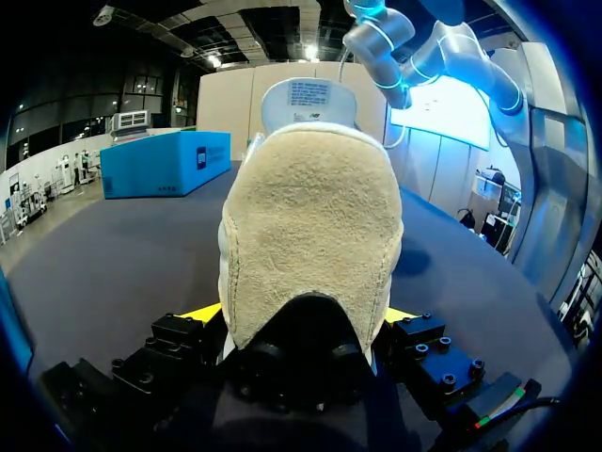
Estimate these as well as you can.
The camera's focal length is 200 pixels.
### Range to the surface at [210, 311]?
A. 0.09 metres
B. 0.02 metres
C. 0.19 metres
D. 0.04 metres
A

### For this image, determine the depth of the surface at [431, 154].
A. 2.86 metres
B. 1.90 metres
B

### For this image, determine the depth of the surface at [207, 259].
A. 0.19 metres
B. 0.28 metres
A

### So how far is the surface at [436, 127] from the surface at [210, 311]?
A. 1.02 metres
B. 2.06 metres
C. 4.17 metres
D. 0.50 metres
B

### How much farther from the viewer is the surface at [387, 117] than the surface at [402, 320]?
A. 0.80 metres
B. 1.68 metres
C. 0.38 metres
B

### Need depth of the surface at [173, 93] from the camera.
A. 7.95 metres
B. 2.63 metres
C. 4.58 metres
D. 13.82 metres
C

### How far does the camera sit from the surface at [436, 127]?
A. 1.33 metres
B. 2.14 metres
A

